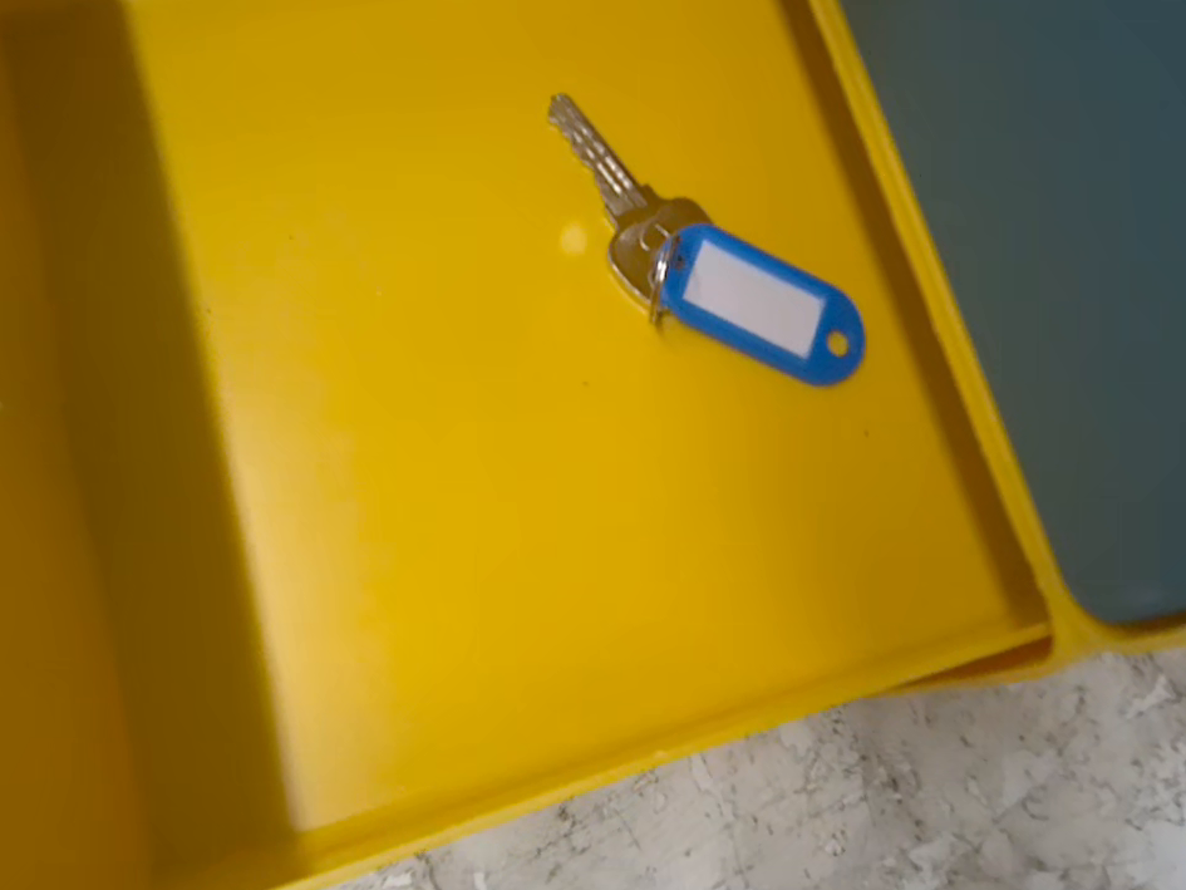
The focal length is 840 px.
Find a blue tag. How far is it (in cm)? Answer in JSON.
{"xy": [733, 293], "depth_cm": 18.6}
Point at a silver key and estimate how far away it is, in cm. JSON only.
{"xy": [650, 219], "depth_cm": 18.7}
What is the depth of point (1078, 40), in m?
0.084
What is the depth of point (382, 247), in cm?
18.1
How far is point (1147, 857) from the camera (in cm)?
18.4
